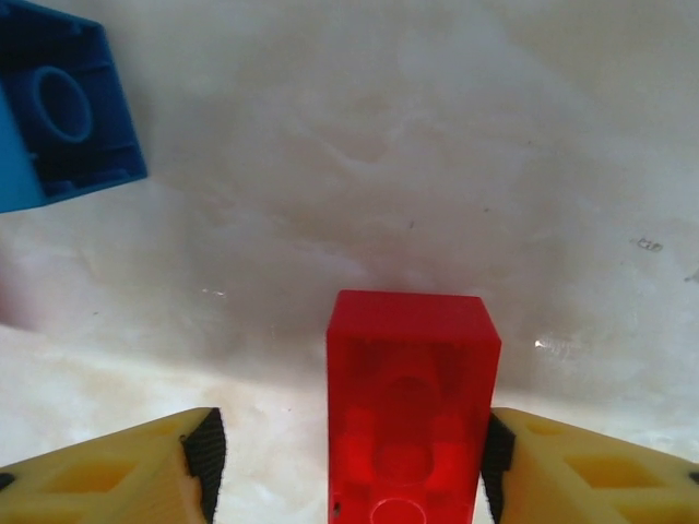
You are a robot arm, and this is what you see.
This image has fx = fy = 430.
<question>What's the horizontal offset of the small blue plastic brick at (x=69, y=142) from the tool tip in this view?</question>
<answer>2.0 in to the left.</answer>
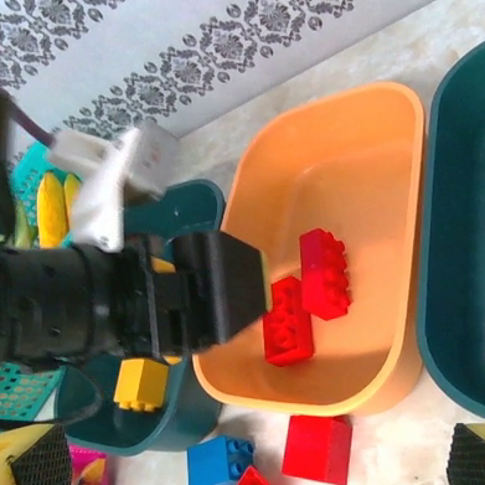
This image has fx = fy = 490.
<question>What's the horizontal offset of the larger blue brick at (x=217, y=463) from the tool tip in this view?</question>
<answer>1.1 in to the left.</answer>
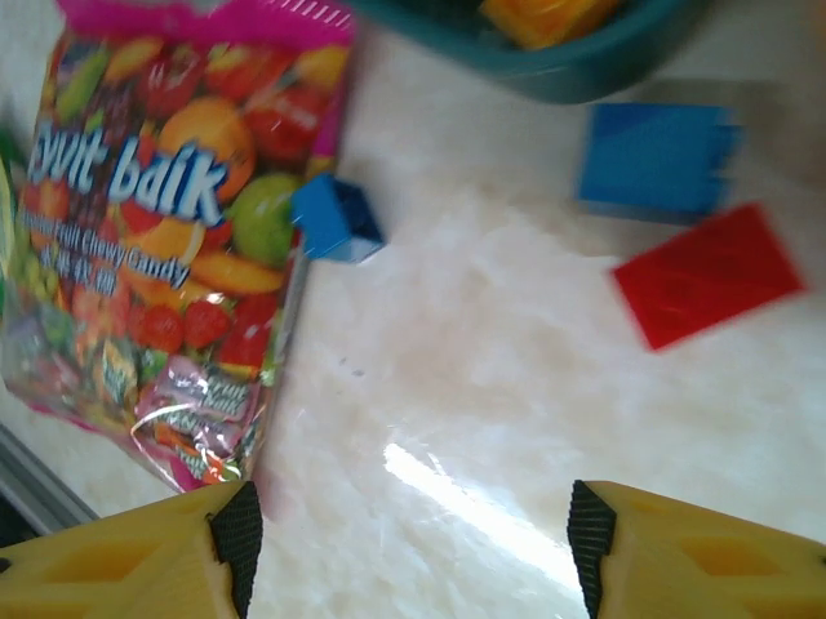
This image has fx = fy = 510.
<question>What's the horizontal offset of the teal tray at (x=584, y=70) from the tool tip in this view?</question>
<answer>2.0 in to the right.</answer>
